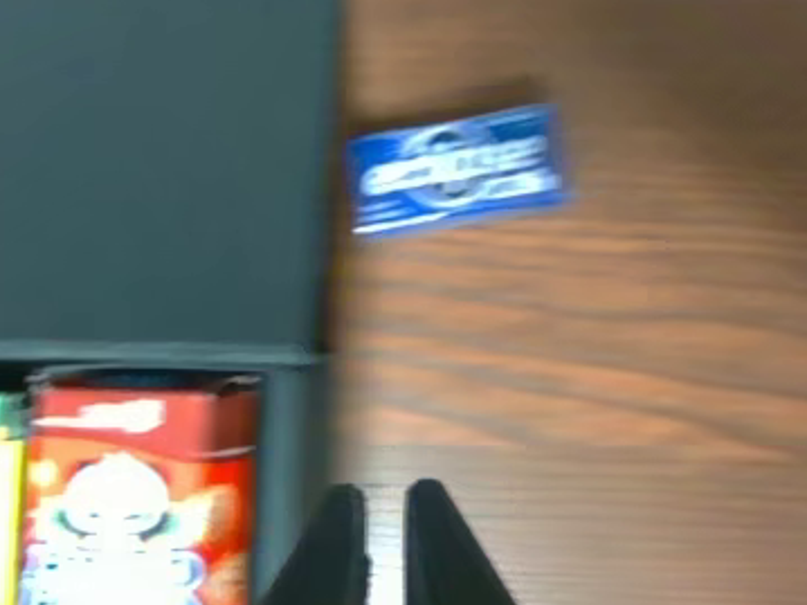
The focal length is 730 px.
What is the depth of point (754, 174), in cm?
28.8
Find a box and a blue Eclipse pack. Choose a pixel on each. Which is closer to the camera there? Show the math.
Box: pixel (140, 453), depth ~ 24.4 cm
Blue Eclipse pack: pixel (464, 169), depth ~ 27.0 cm
Compare the depths: 24.4 < 27.0
Answer: box
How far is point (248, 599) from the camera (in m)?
0.254
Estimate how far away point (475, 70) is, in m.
0.296
